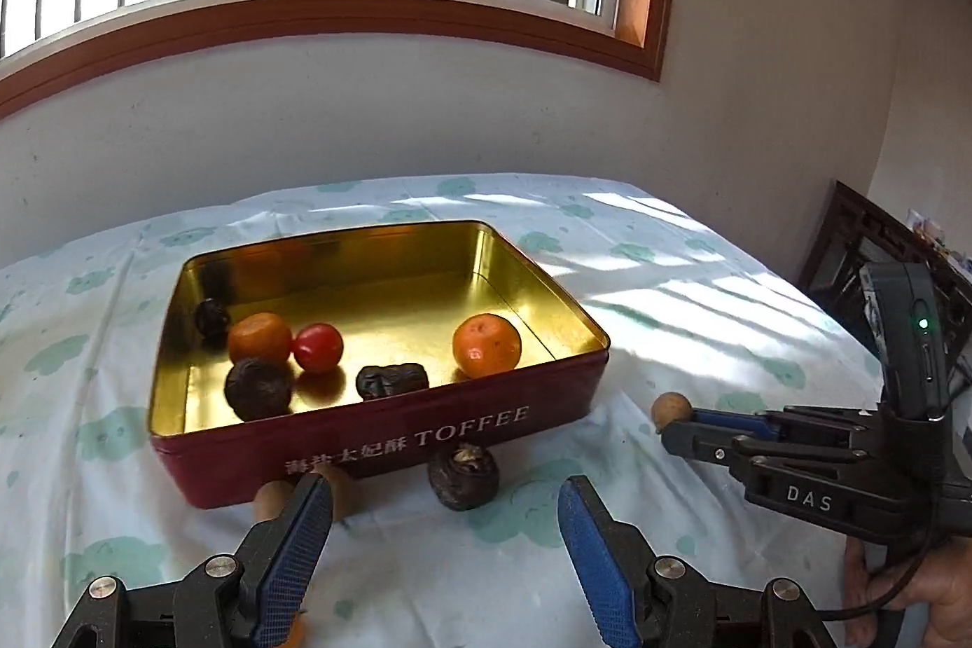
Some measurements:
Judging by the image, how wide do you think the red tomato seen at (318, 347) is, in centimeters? Roughly 3.0 centimeters.
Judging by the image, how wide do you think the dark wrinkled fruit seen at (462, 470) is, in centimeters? Roughly 3.1 centimeters.
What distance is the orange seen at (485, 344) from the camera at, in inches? 9.6 inches from the camera.
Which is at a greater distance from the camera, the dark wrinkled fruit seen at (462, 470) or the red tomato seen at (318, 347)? Farther: the red tomato
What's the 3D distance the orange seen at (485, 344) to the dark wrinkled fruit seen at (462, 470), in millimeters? Close to 82 millimeters.
